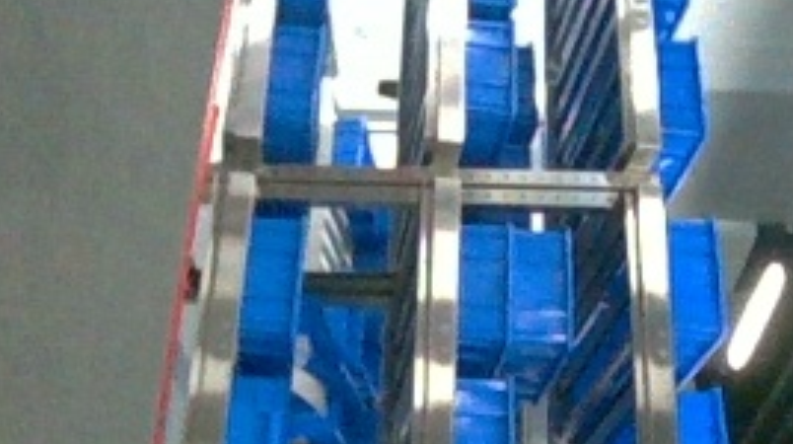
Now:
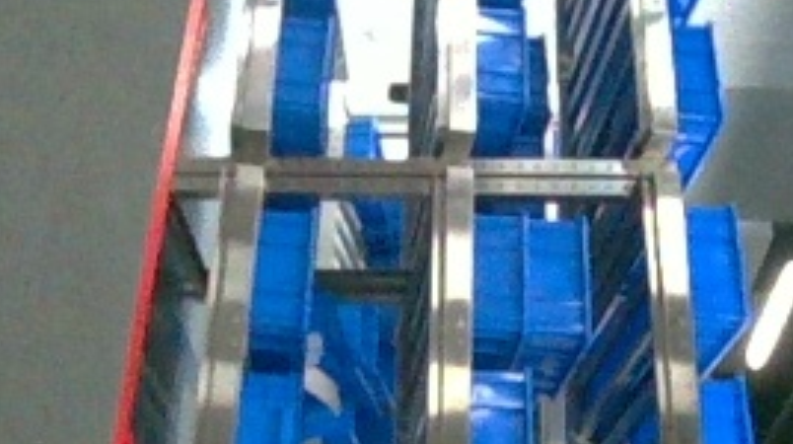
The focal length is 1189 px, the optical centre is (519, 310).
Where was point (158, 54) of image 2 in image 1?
[179, 137]
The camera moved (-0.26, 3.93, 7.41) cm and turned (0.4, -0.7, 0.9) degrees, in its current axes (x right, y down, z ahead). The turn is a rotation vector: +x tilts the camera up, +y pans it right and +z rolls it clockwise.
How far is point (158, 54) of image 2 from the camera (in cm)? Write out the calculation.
In image 1: (179, 137)
Lens distortion: small
With the camera's turn undone = (179, 137) rotated by (-0.4, 0.7, -0.9) degrees = (192, 151)
Parallax in y = 151 - 54 = 97 px
Pixels from centre = 151 - 310 = -159 px
Depth = (focal length * move down - pixels from centre * move ahead) / parallax = (1189 * 3.93 - (-159) * 7.41) / 97 = (4672.77 - (-1178.19)) / 97 = 5850.96 / 97 = 60.3 cm
